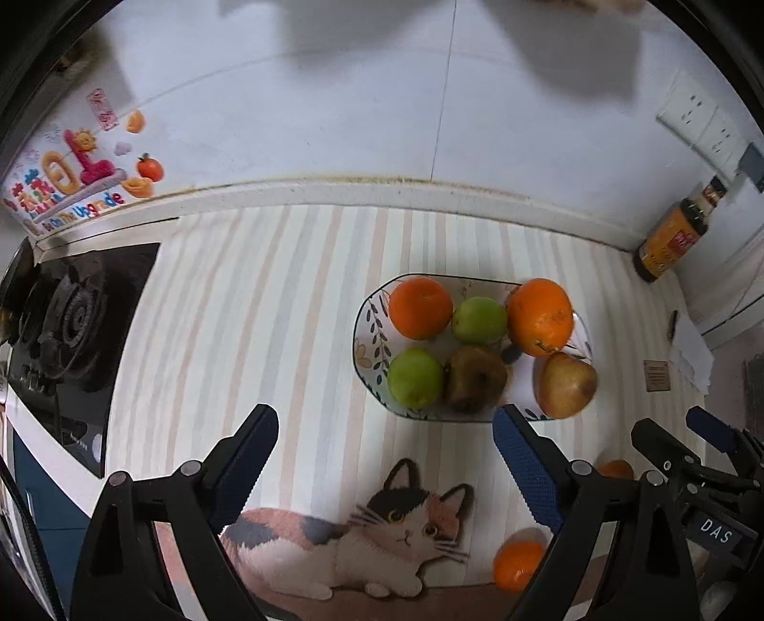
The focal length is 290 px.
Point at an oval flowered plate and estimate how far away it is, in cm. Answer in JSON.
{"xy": [368, 344], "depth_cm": 30.0}
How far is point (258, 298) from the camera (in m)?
0.34
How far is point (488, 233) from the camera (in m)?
0.38
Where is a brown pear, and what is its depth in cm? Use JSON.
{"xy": [475, 379], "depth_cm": 23.3}
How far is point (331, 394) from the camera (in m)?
0.30
